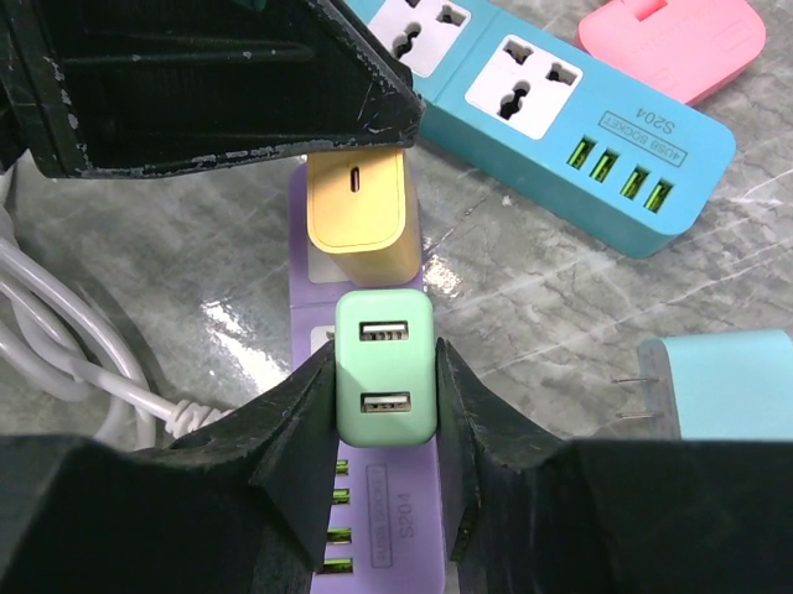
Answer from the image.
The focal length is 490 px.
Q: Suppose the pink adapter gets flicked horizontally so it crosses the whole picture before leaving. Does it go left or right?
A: left
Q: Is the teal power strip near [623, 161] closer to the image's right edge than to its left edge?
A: yes
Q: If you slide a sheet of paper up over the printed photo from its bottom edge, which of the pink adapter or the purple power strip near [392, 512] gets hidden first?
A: the purple power strip
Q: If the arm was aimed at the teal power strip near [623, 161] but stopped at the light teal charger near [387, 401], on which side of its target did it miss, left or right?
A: left
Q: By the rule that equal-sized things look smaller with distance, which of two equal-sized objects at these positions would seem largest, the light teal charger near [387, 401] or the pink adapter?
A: the light teal charger
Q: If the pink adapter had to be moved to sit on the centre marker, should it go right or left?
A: left
